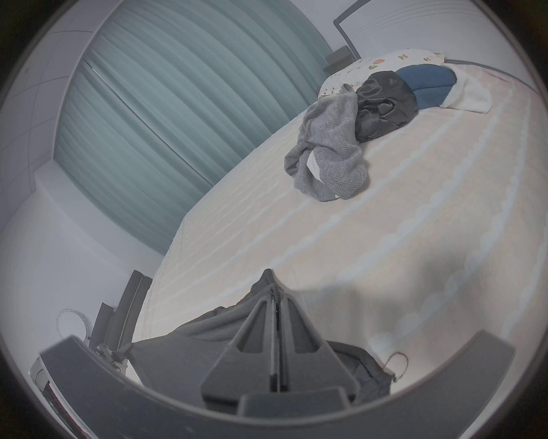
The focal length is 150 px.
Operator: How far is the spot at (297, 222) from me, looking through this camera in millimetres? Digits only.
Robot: 253
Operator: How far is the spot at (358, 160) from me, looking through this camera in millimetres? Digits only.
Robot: 187
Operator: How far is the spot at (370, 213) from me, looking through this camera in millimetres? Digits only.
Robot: 172
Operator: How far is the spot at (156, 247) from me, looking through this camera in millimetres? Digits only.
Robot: 1870
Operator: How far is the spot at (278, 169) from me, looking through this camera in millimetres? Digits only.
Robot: 454
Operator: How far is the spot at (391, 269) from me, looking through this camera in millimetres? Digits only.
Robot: 120
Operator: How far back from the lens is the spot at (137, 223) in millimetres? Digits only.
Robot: 1567
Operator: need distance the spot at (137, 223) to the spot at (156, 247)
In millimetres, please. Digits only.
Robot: 483
